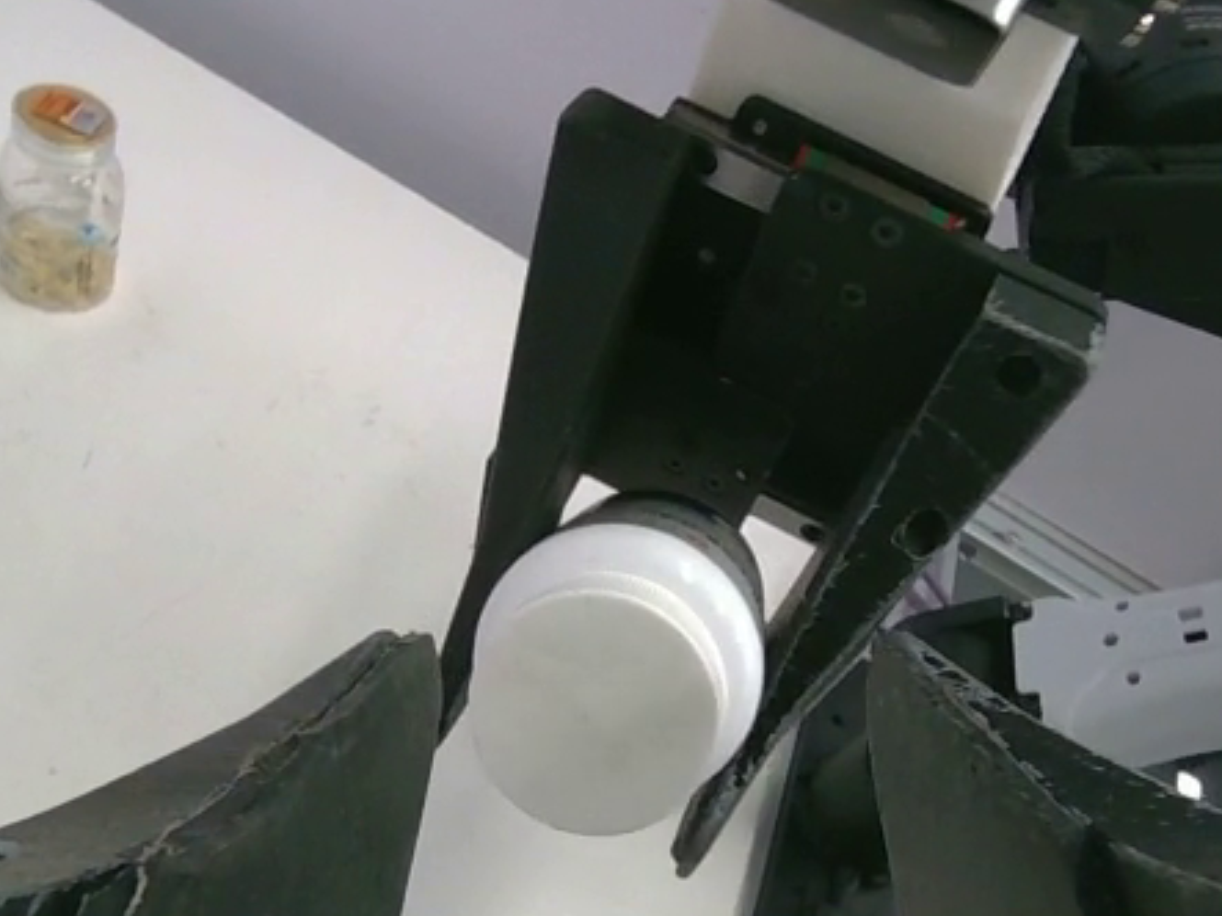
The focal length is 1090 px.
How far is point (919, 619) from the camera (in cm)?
46.1
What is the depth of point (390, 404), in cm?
56.2
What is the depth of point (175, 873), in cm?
7.0
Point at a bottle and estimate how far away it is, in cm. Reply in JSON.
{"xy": [59, 177], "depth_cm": 45.4}
